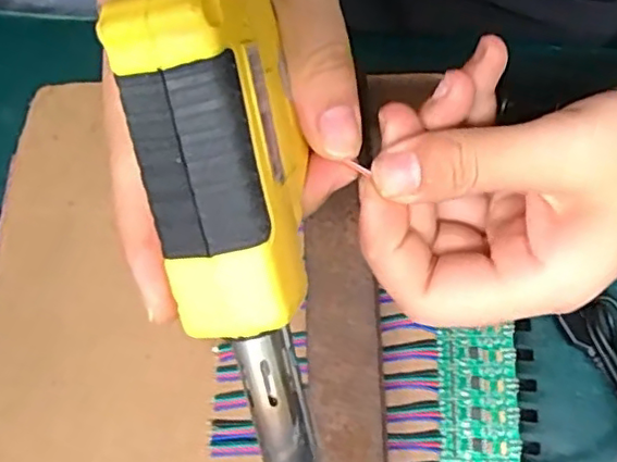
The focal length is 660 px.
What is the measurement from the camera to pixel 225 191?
147 millimetres

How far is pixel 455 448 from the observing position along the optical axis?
0.908ft

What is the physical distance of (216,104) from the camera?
141 millimetres

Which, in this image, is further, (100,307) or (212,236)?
(100,307)

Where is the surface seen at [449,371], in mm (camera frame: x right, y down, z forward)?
(61, 58, 282)

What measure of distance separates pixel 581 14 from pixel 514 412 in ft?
0.620

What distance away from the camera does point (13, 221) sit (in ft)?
1.089

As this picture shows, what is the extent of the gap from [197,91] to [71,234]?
20.8 cm

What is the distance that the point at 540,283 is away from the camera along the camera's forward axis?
0.178 metres

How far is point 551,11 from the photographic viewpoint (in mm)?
309

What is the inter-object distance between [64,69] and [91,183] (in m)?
0.071

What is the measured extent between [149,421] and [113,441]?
17 mm

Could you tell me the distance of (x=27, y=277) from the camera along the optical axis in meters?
0.324

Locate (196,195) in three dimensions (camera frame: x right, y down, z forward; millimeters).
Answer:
(-24, -8, 148)

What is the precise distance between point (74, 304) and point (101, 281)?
1.6cm

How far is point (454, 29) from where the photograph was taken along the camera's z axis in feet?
1.066

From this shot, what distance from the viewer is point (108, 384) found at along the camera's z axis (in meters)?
0.309

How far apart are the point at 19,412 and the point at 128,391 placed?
0.051 metres

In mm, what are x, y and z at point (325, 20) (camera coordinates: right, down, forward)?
(5, -59, 179)
